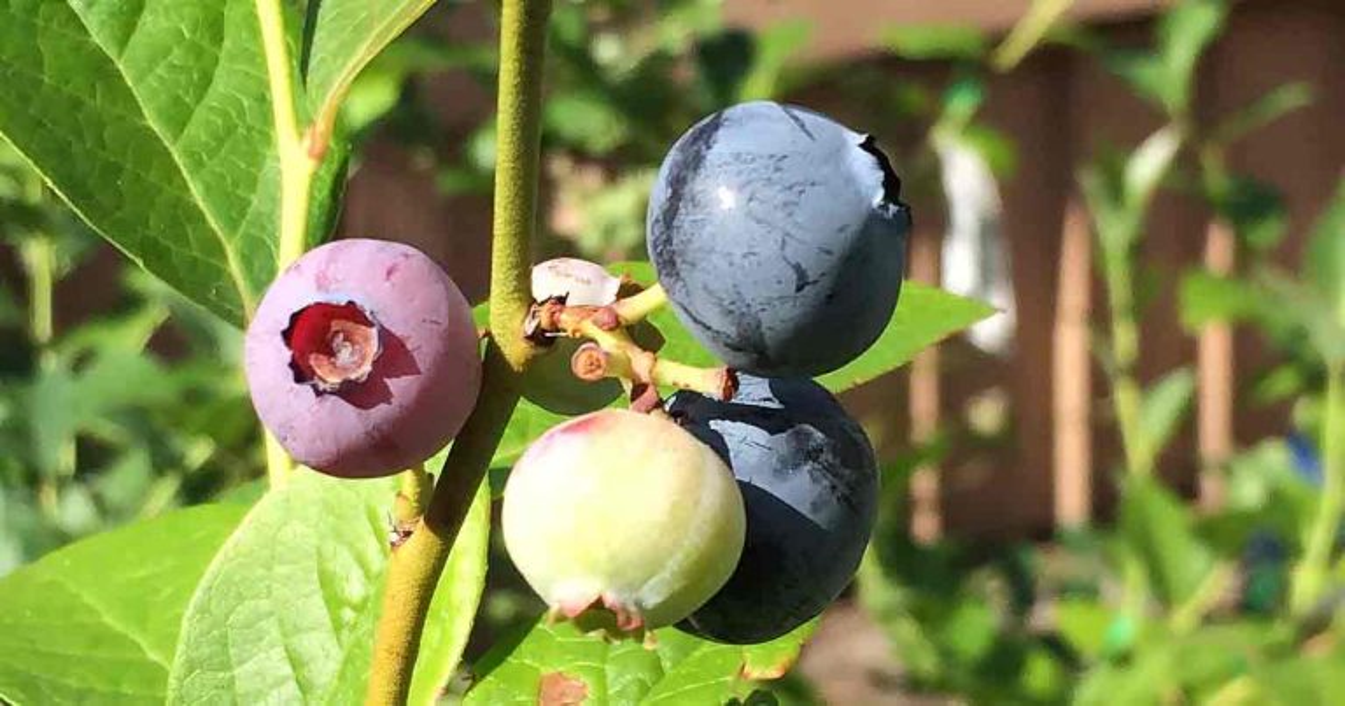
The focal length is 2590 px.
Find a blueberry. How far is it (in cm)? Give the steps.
Location: (778, 239)
Edge pixels: (718, 112), (841, 365)
Size in pixels = sqrt((841 - 718)^2 + (365 - 112)^2) = 281 px
True size: about 1.6 cm
Distance = focal length * true size / size in pixels = 2590 * 1.6 / 281 = 14.7 cm
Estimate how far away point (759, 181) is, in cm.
14.5
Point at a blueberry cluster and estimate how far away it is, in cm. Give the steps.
Location: (668, 470)
Edge pixels: (263, 417), (878, 333)
Size in pixels = sqrt((878 - 263)^2 + (417 - 333)^2) = 621 px
True size: about 3.4 cm
Distance = focal length * true size / size in pixels = 2590 * 3.4 / 621 = 14.2 cm
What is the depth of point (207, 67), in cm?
18.2
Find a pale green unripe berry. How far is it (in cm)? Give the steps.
Location: (624, 519)
Edge pixels: (505, 493), (741, 543)
Size in pixels = sqrt((741 - 505)^2 + (543 - 493)^2) = 241 px
True size: about 1.3 cm
Distance = focal length * true size / size in pixels = 2590 * 1.3 / 241 = 14.0 cm
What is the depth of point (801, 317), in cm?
14.4
